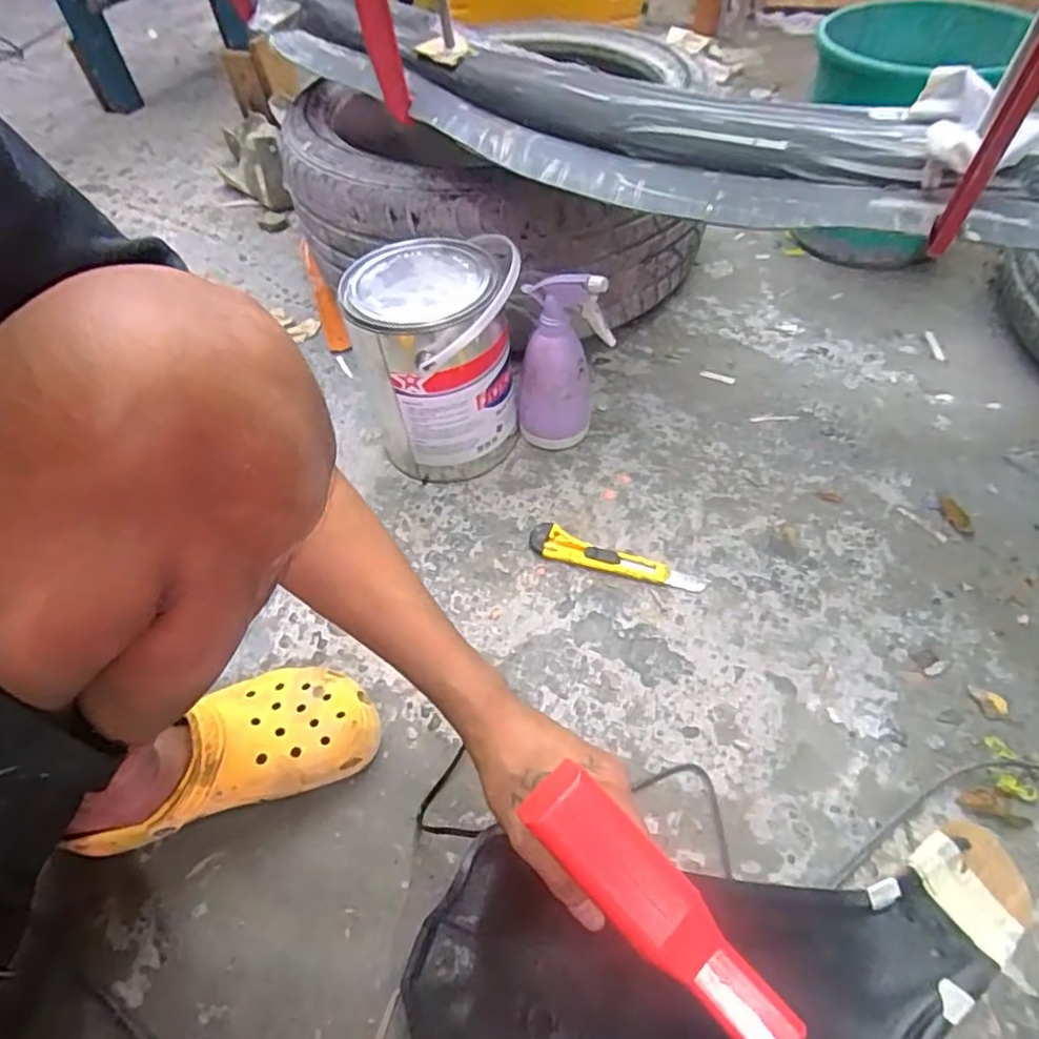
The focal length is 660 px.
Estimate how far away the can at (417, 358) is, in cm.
71.7
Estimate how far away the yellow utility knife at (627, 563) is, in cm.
66.7
